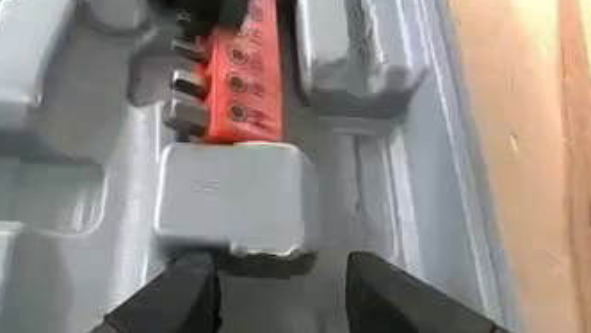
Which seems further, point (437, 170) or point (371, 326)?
point (437, 170)

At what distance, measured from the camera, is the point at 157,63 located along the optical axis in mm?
133

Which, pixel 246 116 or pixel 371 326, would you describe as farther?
pixel 246 116

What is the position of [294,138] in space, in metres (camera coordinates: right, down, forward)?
(-0.001, -0.006, 0.128)

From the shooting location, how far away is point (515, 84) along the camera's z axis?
0.154 metres

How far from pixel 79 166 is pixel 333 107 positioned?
0.190 feet

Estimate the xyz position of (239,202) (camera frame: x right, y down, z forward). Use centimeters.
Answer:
(-1.1, 0.7, 11.4)

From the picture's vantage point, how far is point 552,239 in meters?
0.133

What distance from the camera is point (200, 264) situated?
0.317ft

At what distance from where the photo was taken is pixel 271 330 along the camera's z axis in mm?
110

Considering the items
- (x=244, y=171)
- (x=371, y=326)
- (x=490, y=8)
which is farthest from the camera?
(x=490, y=8)

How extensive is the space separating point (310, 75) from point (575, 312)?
0.074 metres

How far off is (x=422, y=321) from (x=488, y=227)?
3.9cm

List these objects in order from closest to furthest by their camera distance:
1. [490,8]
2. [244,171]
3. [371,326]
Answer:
1. [371,326]
2. [244,171]
3. [490,8]

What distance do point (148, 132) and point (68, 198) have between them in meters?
0.023

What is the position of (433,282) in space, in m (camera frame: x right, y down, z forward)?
(0.025, 0.022, 0.112)

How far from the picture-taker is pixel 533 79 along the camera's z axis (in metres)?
0.156

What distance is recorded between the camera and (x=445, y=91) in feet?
0.399

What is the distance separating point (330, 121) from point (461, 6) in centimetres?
6.0

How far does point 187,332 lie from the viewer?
7.6cm

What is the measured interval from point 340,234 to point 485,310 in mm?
31

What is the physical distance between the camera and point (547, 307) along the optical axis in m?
0.125
